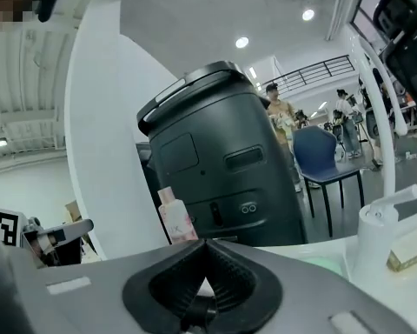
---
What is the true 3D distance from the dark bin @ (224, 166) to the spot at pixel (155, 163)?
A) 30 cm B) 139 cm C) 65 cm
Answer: A) 30 cm
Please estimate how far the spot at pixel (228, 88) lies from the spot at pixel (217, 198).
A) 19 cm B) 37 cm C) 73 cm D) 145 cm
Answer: B) 37 cm
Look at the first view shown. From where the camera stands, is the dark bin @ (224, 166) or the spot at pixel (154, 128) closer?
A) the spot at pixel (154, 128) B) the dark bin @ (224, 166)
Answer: B) the dark bin @ (224, 166)
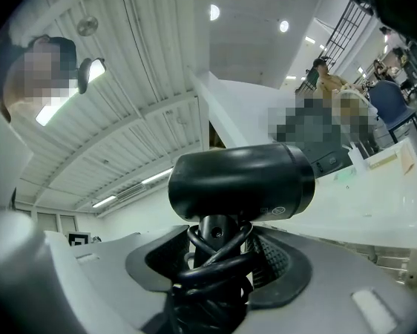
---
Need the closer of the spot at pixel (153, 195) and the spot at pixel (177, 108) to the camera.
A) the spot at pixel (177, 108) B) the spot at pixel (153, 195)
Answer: A) the spot at pixel (177, 108)
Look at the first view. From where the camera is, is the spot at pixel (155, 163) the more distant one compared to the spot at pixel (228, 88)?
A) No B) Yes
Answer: B) Yes
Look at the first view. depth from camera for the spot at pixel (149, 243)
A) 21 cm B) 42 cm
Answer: B) 42 cm
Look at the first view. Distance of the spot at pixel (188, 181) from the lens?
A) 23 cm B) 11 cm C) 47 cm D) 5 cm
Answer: C) 47 cm
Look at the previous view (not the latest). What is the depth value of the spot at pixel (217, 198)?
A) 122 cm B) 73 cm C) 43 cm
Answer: C) 43 cm
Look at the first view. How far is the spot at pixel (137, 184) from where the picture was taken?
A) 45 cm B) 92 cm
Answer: A) 45 cm
